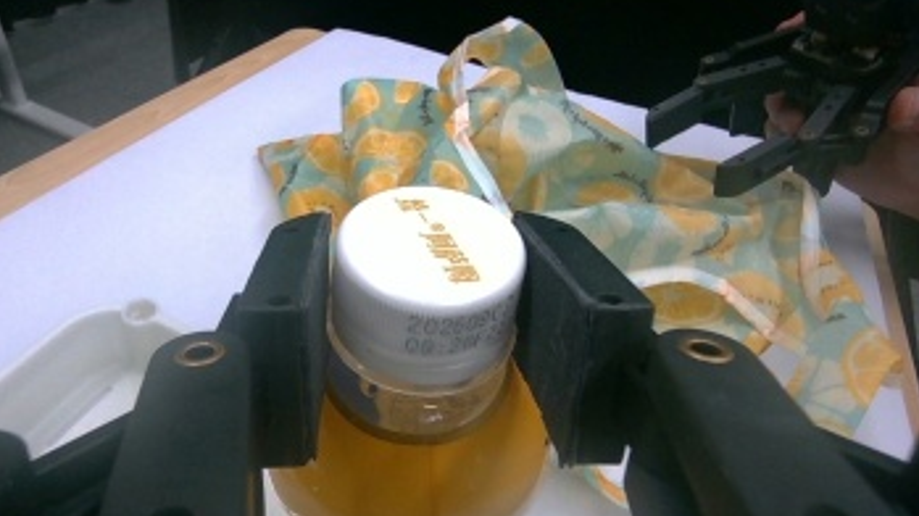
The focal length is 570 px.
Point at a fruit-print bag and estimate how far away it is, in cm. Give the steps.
Position in the image: (735, 269)
Endpoints: (342, 94), (862, 299)
Apparent size = sqrt((862 - 342)^2 + (299 - 94)^2) = 559 px
Physical size ≈ 28.0 cm
Distance from the camera = focal length * physical size / apparent size = 570 * 28.0 / 559 = 28.6 cm
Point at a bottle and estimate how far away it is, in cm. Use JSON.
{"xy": [406, 501], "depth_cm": 9.3}
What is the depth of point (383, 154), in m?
0.311
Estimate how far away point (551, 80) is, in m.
0.378
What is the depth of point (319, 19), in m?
1.402
